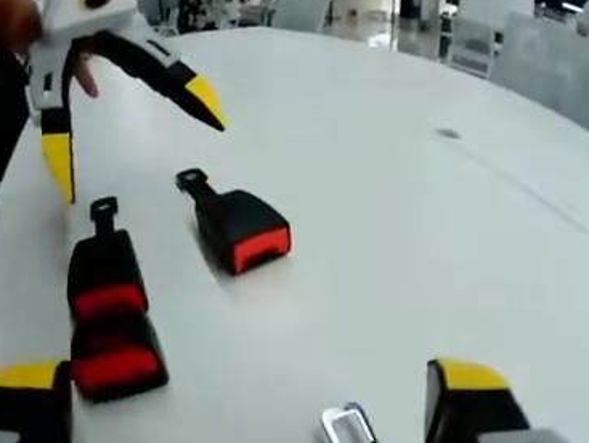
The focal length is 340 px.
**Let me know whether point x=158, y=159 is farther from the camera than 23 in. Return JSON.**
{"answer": false}

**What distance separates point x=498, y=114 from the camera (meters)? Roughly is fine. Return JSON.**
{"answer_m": 0.60}

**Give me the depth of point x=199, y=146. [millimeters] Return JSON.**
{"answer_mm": 396}

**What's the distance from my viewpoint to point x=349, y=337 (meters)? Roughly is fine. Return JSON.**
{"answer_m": 0.20}

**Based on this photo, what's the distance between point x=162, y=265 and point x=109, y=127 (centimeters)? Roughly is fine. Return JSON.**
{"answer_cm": 34}

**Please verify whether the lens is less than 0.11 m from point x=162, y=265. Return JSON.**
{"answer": false}

